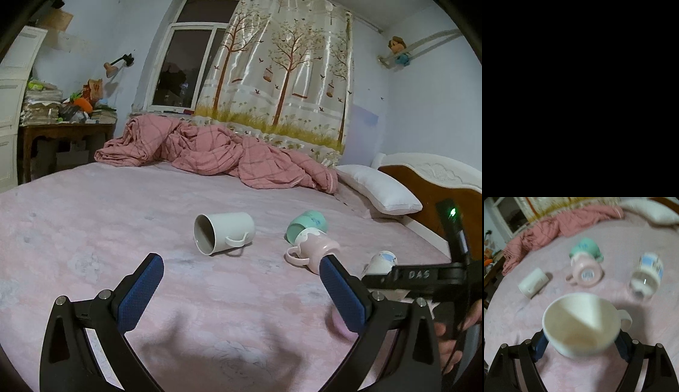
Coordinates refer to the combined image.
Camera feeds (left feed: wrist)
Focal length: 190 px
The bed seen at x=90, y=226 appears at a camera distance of 29.5 cm.
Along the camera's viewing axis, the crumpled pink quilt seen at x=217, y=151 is 98.2 cm out.
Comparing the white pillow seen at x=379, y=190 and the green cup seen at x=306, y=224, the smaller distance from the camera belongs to the green cup.
